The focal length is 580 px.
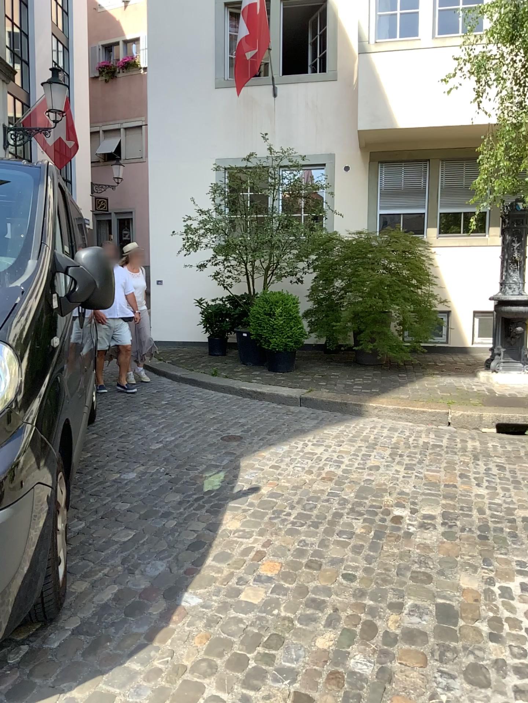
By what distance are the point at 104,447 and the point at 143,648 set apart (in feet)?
8.23

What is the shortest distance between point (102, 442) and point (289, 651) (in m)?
2.87

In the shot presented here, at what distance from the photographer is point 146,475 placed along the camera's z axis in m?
3.88

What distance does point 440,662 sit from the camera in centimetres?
204

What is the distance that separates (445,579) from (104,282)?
6.62ft

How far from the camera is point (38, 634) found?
217 centimetres

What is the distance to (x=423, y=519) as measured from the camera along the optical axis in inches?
128

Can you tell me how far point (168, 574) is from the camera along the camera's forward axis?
2.61 m

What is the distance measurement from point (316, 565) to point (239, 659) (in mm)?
758

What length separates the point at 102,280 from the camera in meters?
2.61

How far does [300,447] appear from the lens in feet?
15.4

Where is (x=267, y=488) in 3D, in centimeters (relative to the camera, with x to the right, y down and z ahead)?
(1, 88, 370)

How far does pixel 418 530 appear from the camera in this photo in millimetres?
3111

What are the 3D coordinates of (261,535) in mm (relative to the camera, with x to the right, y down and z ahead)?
(-20, 958, 3008)

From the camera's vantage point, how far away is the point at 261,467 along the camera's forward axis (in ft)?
13.6

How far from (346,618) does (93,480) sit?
2039mm

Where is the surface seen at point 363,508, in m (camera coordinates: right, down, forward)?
(0.57, 0.92, 3.40)
